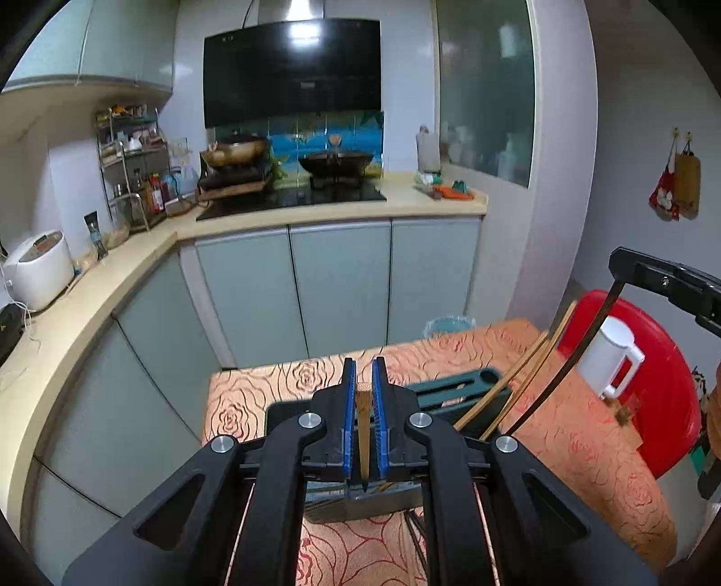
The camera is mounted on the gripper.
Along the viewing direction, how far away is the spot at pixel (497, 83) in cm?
around 69.2cm

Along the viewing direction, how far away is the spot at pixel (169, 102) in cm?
around 92.1cm

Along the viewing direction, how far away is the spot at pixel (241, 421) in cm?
around 36.2cm

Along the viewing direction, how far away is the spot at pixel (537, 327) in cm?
around 100.5cm

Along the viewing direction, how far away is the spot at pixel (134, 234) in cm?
around 87.3cm

